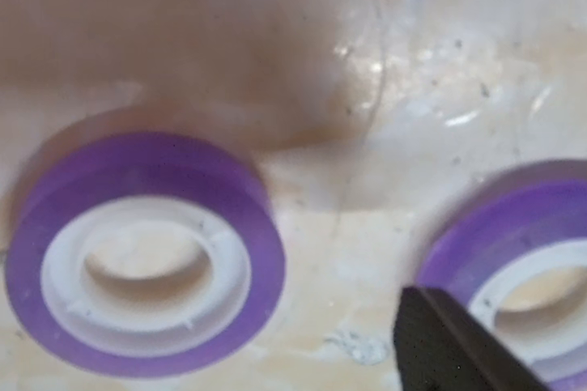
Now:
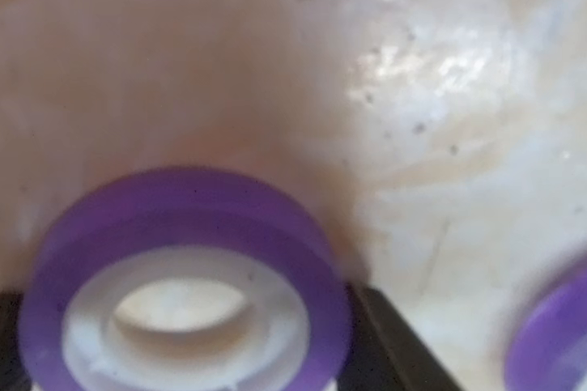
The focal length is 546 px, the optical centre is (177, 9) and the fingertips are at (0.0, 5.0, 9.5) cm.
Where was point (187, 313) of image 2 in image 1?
[147, 258]
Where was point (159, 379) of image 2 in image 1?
[125, 318]
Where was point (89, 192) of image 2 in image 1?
[51, 155]
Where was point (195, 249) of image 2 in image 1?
[150, 202]
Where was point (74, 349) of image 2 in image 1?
[52, 291]
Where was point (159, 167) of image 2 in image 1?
[110, 131]
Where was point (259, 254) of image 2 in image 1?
[205, 205]
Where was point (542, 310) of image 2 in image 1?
[437, 249]
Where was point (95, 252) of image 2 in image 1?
[63, 208]
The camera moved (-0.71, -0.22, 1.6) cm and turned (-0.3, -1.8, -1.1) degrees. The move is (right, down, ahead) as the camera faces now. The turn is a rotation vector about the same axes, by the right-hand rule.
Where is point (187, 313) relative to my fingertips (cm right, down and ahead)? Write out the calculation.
In image 1: (147, 258)
Lens distortion: small
Corrected for the turn = (147, 258) rotated by (0.3, 1.8, 1.1) degrees = (160, 254)
Parallax in y = 254 - 313 = -59 px
Pixels from centre = 254 - 9 = 245 px
Depth = (focal length · move down - pixels from centre · move ahead) / parallax = (546 · (-0.22) - 245 · 1.6) / (-59) = (-120.12 - 392) / (-59) = -512.12 / (-59) = 8.7 cm
Right of the camera ≈ 0.2 cm
Down from the camera ≈ 4.5 cm
From the fingertips = (right, down, depth) - fingertips = (0.2, 4.5, 8.7) - (0.0, 5.0, 9.5) = (0.2, -0.5, -0.8) cm
Is that point where the fingertips would close? yes
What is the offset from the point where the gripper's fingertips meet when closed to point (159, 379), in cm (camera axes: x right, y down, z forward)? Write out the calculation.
In image 1: (125, 318)
Lens distortion: small
Corrected for the turn = (125, 318) rotated by (0.3, 1.8, 1.1) degrees = (137, 313)
Parallax in y = 313 - 379 = -66 px
Pixels from centre = 313 - 9 = 304 px
Depth = (focal length · move down - pixels from centre · move ahead) / parallax = (546 · (-0.22) - 304 · 1.6) / (-66) = (-120.12 - 486.4) / (-66) = -606.52 / (-66) = 9.2 cm
Right of the camera ≈ -0.3 cm
Down from the camera ≈ 5.8 cm
From the fingertips = (right, down, depth) - fingertips = (-0.3, 5.8, 9.2) - (0.0, 5.0, 9.5) = (-0.3, 0.8, -0.3) cm
Is that point where the fingertips would close? yes
